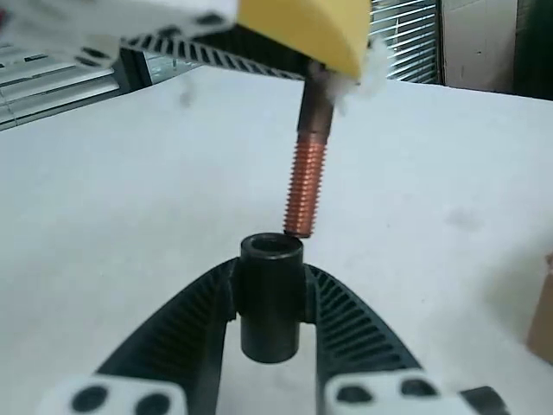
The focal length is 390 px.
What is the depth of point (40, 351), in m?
0.187
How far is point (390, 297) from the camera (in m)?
0.189
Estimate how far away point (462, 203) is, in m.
0.246
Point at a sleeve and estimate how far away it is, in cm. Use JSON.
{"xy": [270, 302], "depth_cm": 11.4}
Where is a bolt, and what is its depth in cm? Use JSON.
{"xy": [307, 186], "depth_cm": 11.7}
